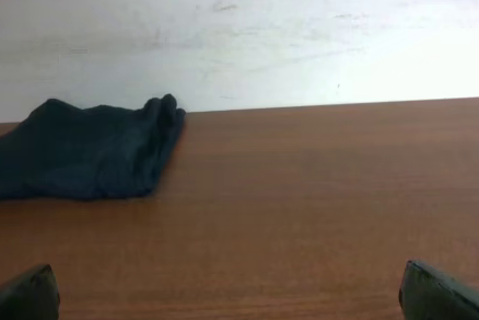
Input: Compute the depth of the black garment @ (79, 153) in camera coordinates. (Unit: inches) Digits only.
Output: 19.0
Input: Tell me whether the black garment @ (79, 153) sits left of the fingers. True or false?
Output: true
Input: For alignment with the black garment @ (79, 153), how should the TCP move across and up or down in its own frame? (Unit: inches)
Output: left by 8.2, down by 5.4
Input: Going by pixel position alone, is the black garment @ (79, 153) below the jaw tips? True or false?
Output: false
